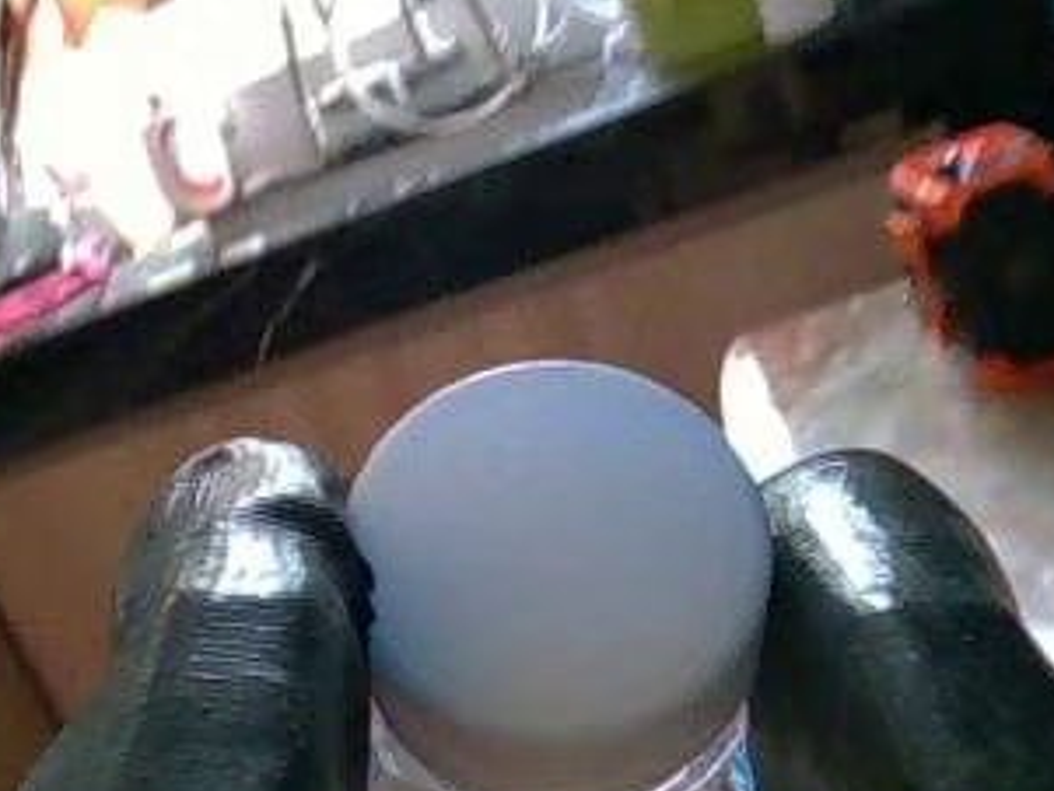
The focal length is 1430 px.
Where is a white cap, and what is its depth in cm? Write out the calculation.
Pixel: (562, 523)
Opposite edges: (375, 614), (767, 558)
Size in pixels = √((767 − 375)² + (614 − 558)²) = 396 px
Physical size ≈ 2.5 cm
Distance = focal length × physical size ÷ size in pixels = 1430 × 2.5 ÷ 396 = 9.0 cm
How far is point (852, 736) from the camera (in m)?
0.076
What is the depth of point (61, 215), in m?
1.559
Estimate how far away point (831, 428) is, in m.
0.642
